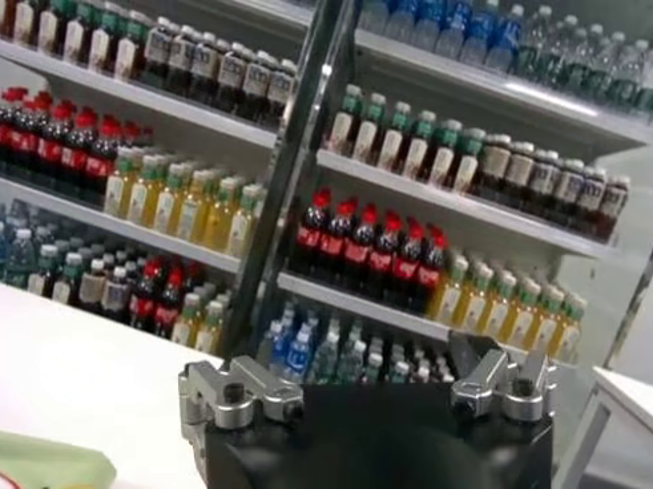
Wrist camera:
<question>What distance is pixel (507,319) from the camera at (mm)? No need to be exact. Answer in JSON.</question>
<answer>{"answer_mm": 1228}</answer>
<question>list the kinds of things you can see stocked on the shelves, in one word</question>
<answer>bottles</answer>
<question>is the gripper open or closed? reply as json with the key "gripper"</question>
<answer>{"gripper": "open"}</answer>
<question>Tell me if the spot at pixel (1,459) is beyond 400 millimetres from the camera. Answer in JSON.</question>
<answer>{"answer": false}</answer>
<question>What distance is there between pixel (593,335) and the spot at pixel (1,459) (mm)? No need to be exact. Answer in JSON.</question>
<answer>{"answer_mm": 1313}</answer>
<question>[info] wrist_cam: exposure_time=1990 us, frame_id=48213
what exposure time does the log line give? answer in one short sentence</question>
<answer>the exposure time is 1990 us.</answer>
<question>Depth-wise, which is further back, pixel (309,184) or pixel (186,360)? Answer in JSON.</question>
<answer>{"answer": "pixel (309,184)"}</answer>
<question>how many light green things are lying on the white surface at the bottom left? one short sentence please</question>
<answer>there's one light green thing there.</answer>
